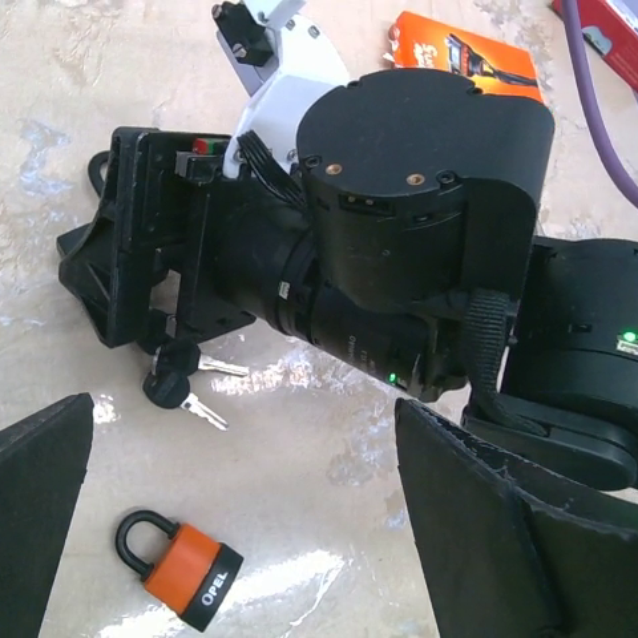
Q1. If a waterline drawn on the image rose steadily from its bottom edge, which of the key located at (169, 391) or the orange padlock located at (192, 578) would it reach last?
A1. the key

Q2. Were the photo reflected across its vertical midline, where would the key located at (169, 391) end up, left or right?
A2. right

Q3. If the gripper is at the image centre, which way, right or left, must it move in the image to get away from the orange padlock located at (192, 578)?
A3. right

Q4. In a top-to-bottom list of what's in the photo, would the orange padlock located at (192, 578) be placed ahead of the key located at (169, 391)?
A4. no

